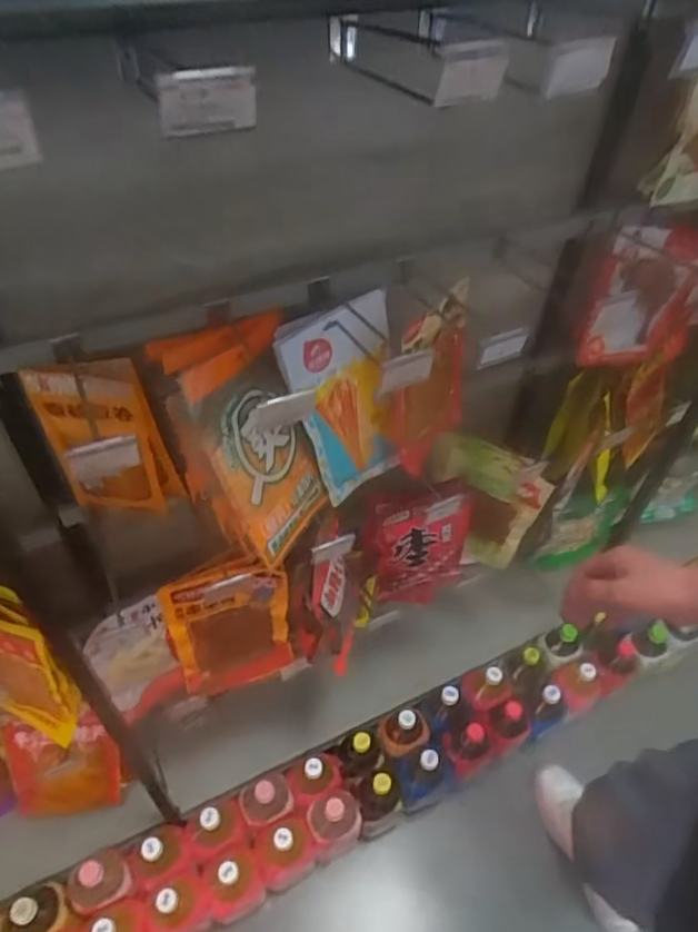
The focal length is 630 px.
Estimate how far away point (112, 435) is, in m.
0.725
